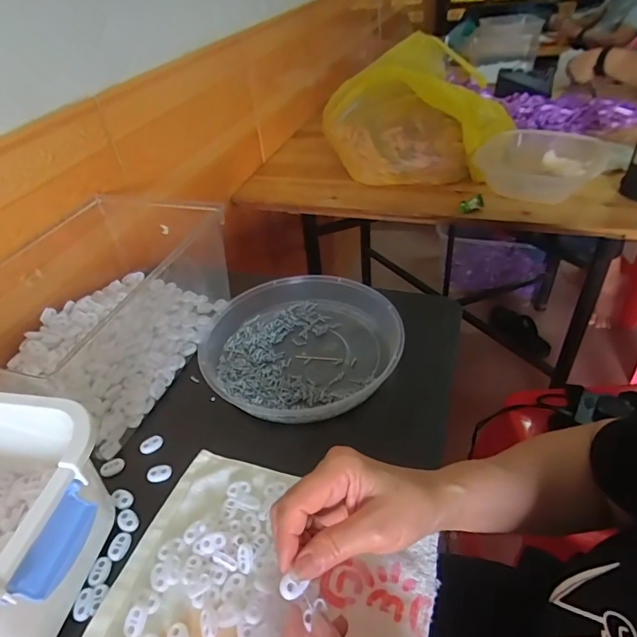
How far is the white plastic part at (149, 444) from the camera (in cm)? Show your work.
Endpoints: (140, 452), (162, 438)
True size ≈ 2.7 cm
Size in pixels = sqrt((162 - 140)^2 + (452 - 438)^2) = 26 px
Focal length ≈ 460 px
Distance = focal length * true size / size in pixels = 460 * 2.7 / 26 = 47.8 cm
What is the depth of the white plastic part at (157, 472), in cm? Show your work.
Endpoints: (146, 477), (172, 470)
True size ≈ 2.6 cm
Size in pixels = sqrt((172 - 146)^2 + (477 - 470)^2) = 27 px
Distance = focal length * true size / size in pixels = 460 * 2.6 / 27 = 44.3 cm
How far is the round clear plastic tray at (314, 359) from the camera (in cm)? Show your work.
Endpoints: (198, 348), (404, 348)
True size ≈ 25.1 cm
Size in pixels = 404 - 198 = 206 px
Distance = focal length * true size / size in pixels = 460 * 25.1 / 206 = 56.0 cm
